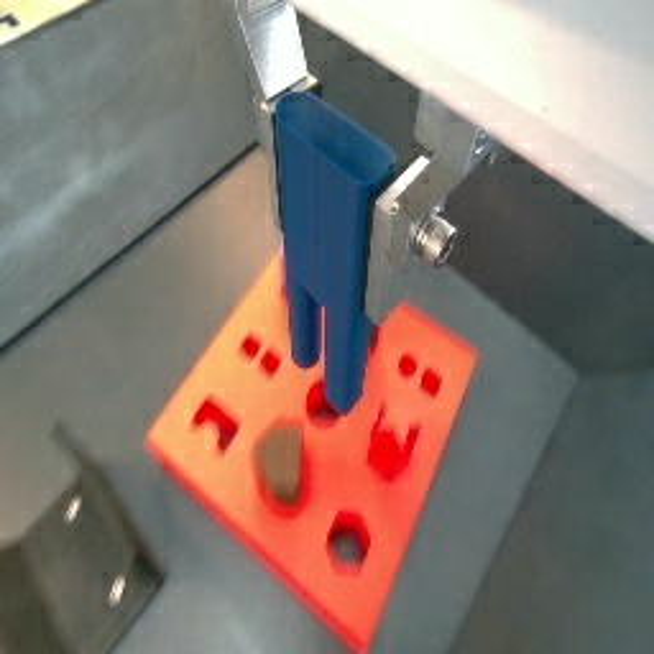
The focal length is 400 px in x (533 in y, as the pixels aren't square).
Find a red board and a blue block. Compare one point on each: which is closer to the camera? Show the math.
Red board: at (369, 473), depth ≈ 34.7 cm
Blue block: at (330, 169), depth ≈ 11.2 cm
Compare the depths: 11.2 < 34.7
Closer to the camera: blue block
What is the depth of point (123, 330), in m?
0.466
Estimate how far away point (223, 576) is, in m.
0.357
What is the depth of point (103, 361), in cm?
44.9
